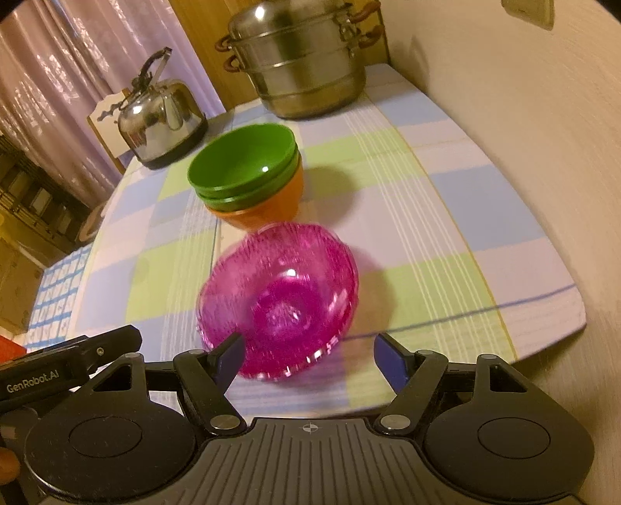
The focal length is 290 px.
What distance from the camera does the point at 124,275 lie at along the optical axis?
0.478 metres

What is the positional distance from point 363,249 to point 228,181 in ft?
0.748

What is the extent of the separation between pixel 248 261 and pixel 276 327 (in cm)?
8.9

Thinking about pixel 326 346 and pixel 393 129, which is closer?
pixel 326 346

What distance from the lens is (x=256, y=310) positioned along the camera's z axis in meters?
0.341

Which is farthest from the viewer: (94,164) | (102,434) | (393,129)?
(94,164)

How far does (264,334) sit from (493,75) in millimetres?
464

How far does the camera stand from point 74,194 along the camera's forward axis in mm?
1761

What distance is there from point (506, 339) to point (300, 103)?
548mm

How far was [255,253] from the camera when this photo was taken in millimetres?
355

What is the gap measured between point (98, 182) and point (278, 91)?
1954 mm

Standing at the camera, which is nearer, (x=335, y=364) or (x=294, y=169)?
(x=335, y=364)

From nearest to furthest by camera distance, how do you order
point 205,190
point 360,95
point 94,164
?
point 205,190
point 360,95
point 94,164

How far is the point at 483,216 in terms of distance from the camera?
1.067 ft

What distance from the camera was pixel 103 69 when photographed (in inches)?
41.85

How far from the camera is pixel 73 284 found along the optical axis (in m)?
1.027

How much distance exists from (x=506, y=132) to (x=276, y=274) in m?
0.382

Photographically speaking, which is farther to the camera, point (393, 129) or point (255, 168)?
point (393, 129)

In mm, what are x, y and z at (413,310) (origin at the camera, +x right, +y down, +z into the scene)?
(111, 44, 292)

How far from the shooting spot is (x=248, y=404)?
0.289 meters

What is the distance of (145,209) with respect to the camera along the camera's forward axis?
581mm

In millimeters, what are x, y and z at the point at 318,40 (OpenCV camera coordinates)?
(19, -420, 415)

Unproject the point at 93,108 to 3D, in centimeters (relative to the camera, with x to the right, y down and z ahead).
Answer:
(-134.2, -99.5, 123.3)
